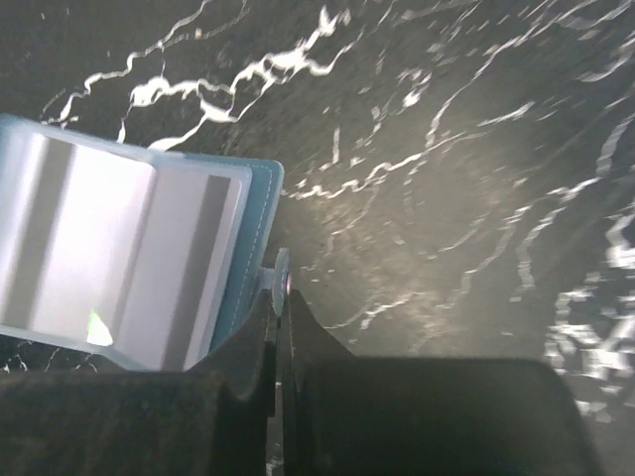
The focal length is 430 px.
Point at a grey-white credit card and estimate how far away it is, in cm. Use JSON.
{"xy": [102, 230], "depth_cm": 19.8}
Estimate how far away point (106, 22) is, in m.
0.214
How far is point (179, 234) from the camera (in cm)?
18.5
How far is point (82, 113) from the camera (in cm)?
21.4
